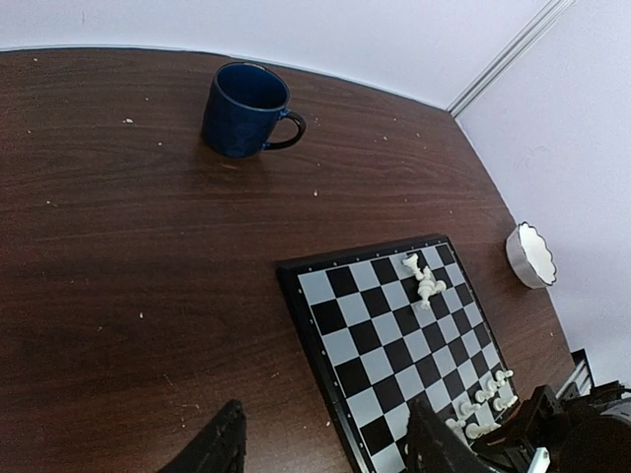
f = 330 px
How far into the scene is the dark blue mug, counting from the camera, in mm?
325 mm.
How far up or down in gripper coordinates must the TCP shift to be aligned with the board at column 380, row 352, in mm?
Down 148 mm.
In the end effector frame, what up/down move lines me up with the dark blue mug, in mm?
Up 73 mm.
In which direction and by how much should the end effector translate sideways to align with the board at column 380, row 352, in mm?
Right 54 mm.
